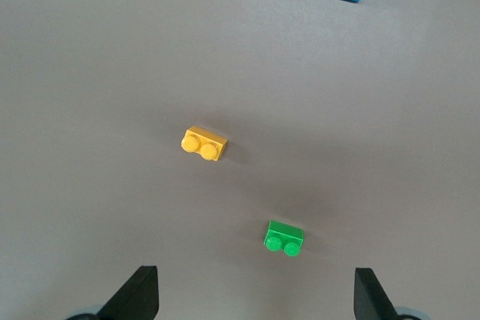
A robot computes the horizontal offset from the yellow block @ (198, 141) to the green brick @ (285, 236) in image pixels, with x increasing rightward. Is that offset negative or positive?
Options: positive | negative
Answer: positive
As the camera sees it, on which side, left or right, is the yellow block @ (198, 141) free to be touched without a sideways swipe also catching the green brick @ (285, 236)?
Options: left | right
Answer: left
